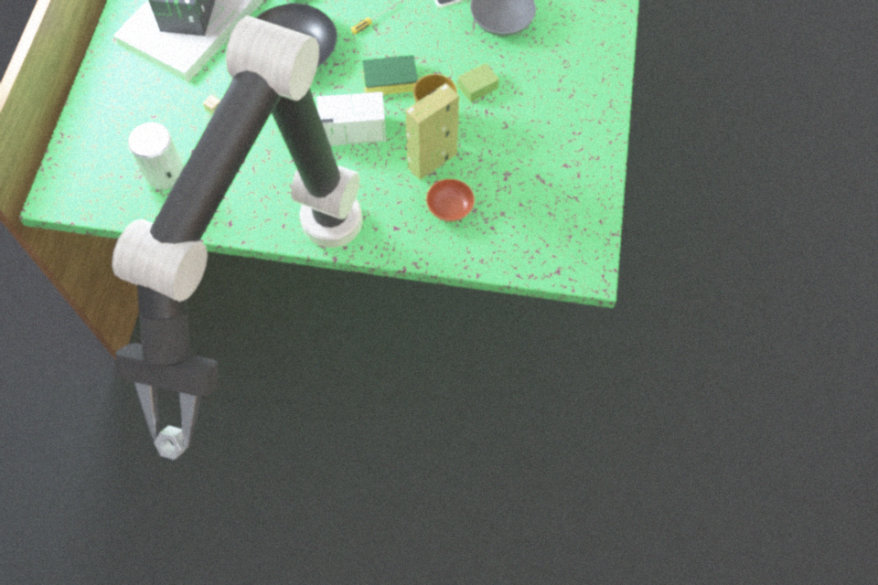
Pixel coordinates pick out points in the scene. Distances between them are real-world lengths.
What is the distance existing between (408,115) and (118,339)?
1057mm

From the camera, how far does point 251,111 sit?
1.166 m

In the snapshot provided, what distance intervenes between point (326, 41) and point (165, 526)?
1.131 meters

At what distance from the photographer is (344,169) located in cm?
154.6

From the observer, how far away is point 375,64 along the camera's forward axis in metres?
1.789

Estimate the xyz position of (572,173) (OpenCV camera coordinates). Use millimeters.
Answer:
(249, -221, 1720)

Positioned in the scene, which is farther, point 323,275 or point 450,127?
point 323,275

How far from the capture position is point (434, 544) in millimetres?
2085

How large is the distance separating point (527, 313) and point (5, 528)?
1317 millimetres

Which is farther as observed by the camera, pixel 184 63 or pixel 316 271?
pixel 316 271

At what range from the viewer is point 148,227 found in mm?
1204

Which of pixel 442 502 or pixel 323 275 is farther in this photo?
pixel 323 275

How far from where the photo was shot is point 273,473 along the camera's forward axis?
2153 millimetres

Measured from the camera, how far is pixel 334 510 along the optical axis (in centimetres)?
211.6

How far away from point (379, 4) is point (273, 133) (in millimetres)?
376

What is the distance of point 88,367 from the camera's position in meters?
2.263

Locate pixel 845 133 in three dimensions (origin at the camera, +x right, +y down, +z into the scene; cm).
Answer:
(113.3, -44.2, 258.5)

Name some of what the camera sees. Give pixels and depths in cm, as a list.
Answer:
- block (477,82): 177.5 cm
- screwdriver (367,22): 185.6 cm
